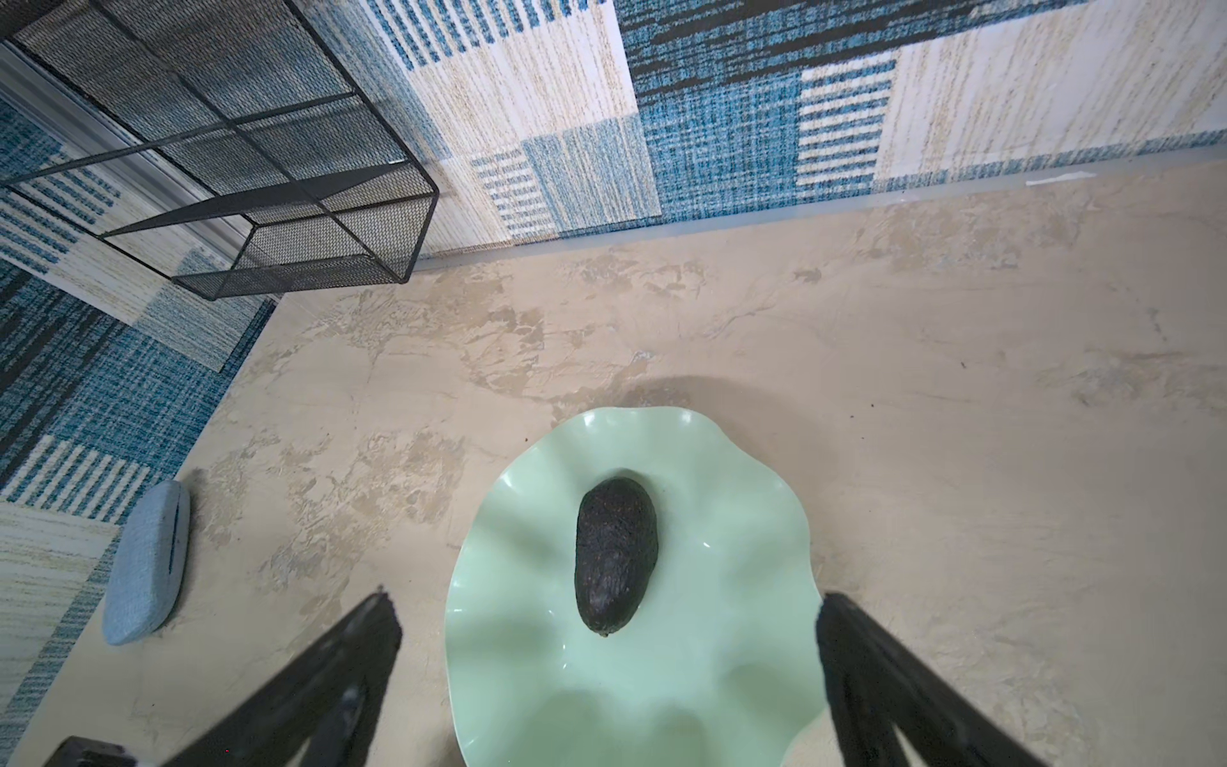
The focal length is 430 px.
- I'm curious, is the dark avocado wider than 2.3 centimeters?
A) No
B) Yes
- B
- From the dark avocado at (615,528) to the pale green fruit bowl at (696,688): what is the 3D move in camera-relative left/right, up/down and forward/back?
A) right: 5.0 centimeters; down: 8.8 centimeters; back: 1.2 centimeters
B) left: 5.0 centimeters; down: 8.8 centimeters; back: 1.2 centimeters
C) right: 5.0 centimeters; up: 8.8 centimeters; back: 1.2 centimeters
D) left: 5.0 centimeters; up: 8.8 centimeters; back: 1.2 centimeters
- A
